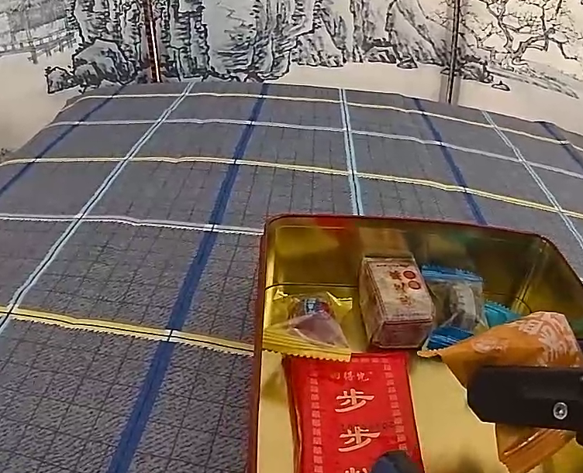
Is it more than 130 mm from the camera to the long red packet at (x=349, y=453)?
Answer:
yes
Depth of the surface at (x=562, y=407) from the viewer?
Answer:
121 mm
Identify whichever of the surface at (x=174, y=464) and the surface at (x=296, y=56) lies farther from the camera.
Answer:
the surface at (x=296, y=56)
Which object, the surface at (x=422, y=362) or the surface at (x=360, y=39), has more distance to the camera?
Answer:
the surface at (x=360, y=39)
